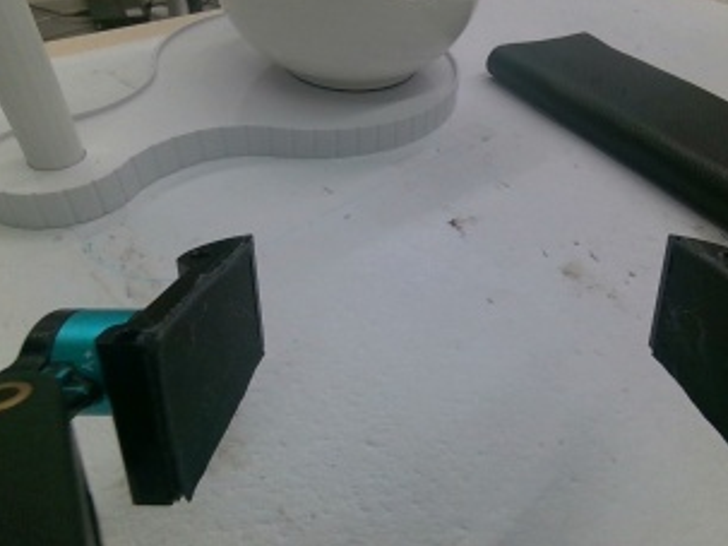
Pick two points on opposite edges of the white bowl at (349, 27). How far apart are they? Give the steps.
Real span ≈ 10.8 cm
Edge pixels: (239, 30), (462, 30)
Apparent span = 462 - 239 = 223 px
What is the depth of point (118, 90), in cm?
27.2
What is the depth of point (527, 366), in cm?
17.3
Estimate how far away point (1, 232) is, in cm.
19.3
